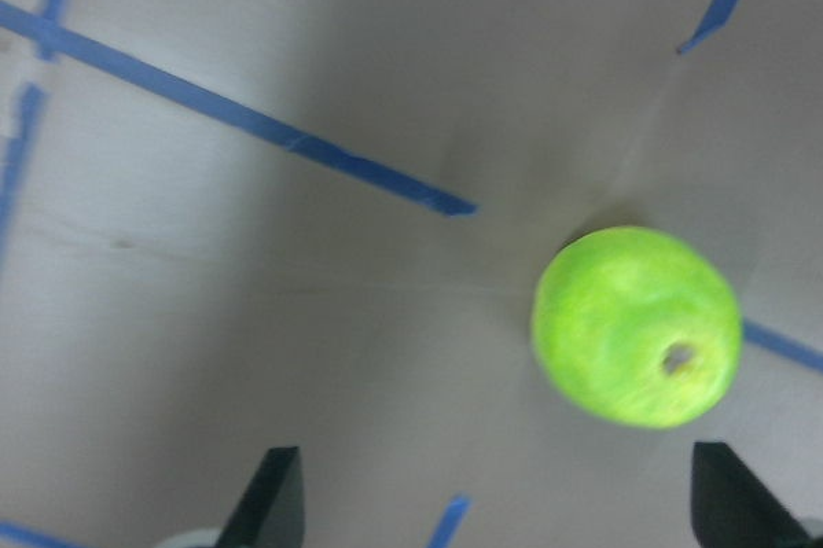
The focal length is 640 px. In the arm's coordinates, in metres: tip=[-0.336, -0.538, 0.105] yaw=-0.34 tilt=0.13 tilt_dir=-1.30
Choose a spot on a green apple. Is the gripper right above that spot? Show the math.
Green apple: pixel (636, 322)
Where the gripper would land: (450, 291)
Offset right in the picture ~ 0.067 m
Offset up in the picture ~ 0.002 m
Picture right, in the arm's axes = (cos(yaw), sin(yaw)) = (cos(-0.34), sin(-0.34)) = (0.943, -0.333)
Picture up, in the arm's axes = (-sin(yaw), cos(yaw)) = (0.333, 0.943)
Move = offset right * picture right + offset up * picture up = 0.067 * (0.943, -0.333) + 0.002 * (0.333, 0.943) = (0.064, -0.020) m
New position = tip + move = (-0.336, -0.538) + (0.064, -0.020) = (-0.272, -0.558) m
Distance to move = sqrt(0.064**2 + (-0.020)**2) = 0.067 m
Lined up (within 0.02 m)? 0.067 >= 0.02, so no
